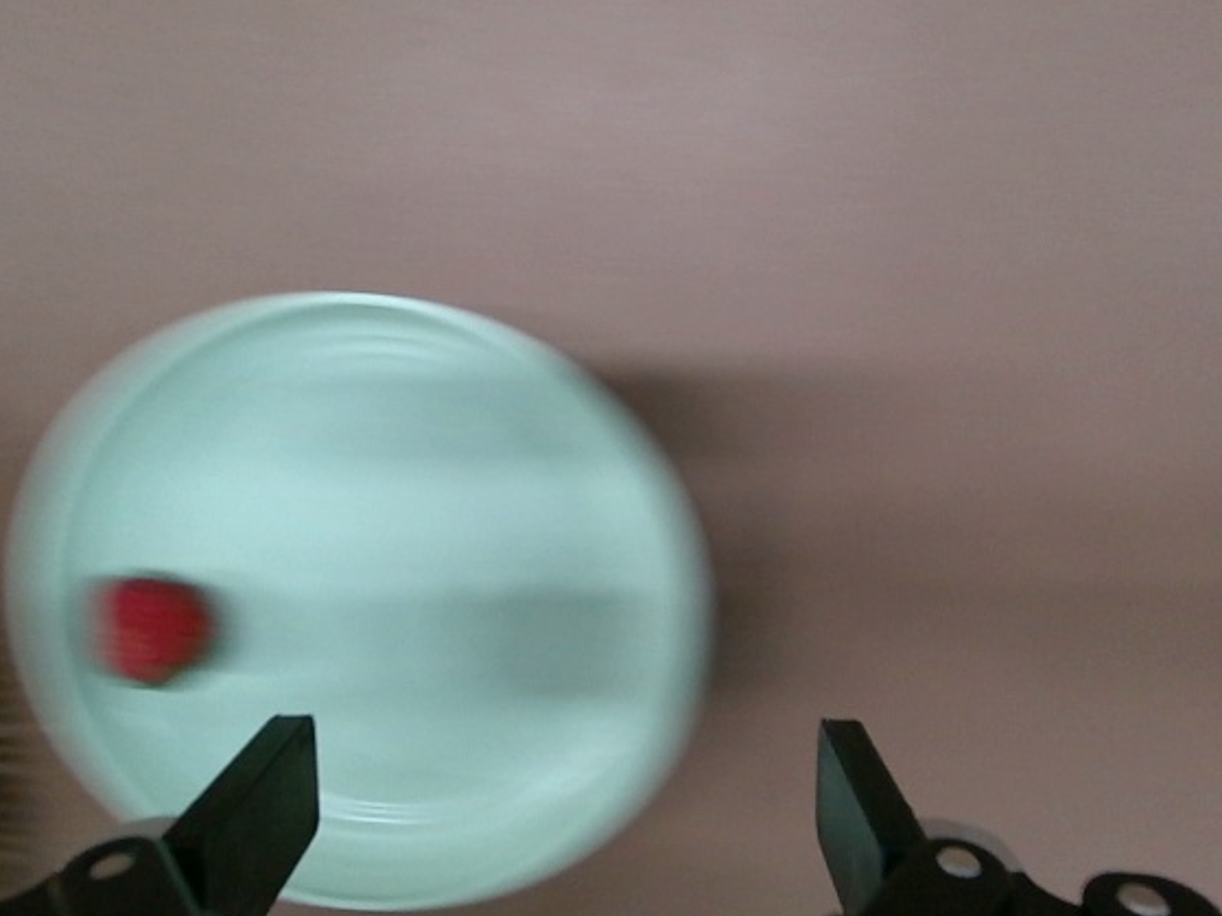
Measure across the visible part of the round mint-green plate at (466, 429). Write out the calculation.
Physical size: about 23.2 cm
Edge pixels: (45, 441), (680, 750)
Size in the image = sqrt((680 - 45)^2 + (750 - 441)^2) = 706 px
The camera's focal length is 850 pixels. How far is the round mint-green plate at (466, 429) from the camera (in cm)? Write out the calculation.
Depth = focal length * physical size / size in the image = 850 * 23.2 / 706 = 27.9 cm
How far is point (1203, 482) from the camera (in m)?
0.273
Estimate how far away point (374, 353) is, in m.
0.258
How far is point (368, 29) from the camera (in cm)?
24.6
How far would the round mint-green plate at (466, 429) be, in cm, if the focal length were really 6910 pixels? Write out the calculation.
Depth = focal length * physical size / size in the image = 6910 * 23.2 / 706 = 227.1 cm
